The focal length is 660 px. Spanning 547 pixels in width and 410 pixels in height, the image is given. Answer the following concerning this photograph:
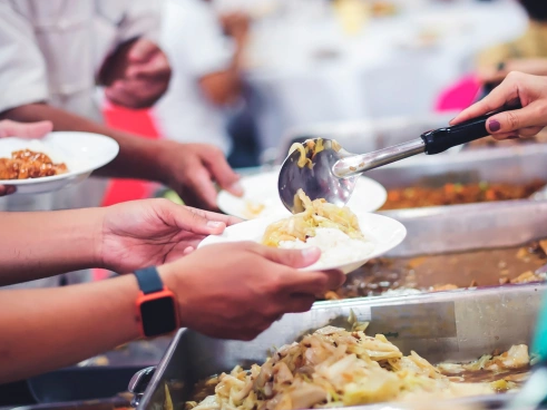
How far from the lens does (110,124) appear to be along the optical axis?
4.56 metres

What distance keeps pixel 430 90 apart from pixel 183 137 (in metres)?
2.00

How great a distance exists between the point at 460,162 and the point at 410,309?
5.14ft

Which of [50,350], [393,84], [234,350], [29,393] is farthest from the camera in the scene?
[393,84]

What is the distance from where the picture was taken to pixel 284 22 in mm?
6307

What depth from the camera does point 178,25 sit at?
203 inches

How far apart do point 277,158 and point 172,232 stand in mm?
1626

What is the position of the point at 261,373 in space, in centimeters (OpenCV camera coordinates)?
(-3, 42, 165)

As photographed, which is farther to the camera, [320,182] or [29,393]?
[29,393]

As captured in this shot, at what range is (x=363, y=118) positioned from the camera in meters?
5.26

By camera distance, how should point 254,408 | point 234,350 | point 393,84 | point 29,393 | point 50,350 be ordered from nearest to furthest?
point 50,350
point 254,408
point 234,350
point 29,393
point 393,84

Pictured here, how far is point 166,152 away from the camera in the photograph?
257 centimetres

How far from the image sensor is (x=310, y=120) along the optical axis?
209 inches

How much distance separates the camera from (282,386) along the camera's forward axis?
1.57 m

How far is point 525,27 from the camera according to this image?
5.46 m

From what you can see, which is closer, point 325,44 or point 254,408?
point 254,408

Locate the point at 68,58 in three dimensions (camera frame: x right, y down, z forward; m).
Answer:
(-0.98, -0.70, 3.25)

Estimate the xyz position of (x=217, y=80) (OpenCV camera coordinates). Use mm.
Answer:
(-431, -969, 5234)

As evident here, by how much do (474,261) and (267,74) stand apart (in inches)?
123

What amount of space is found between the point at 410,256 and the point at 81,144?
1302 mm

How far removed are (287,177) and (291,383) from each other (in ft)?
2.32

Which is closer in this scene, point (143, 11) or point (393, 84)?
point (143, 11)

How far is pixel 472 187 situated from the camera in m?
3.15
